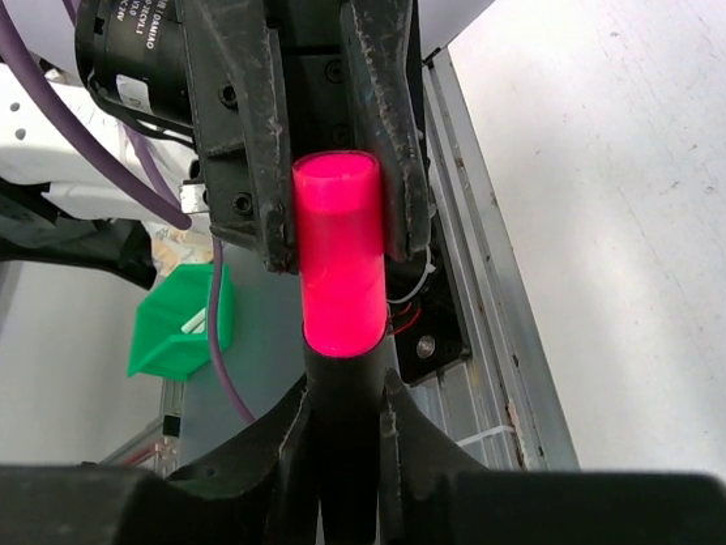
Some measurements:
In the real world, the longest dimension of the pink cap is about 1.5 in.
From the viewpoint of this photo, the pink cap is 3.4 in away.
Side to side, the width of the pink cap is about 0.6 in.
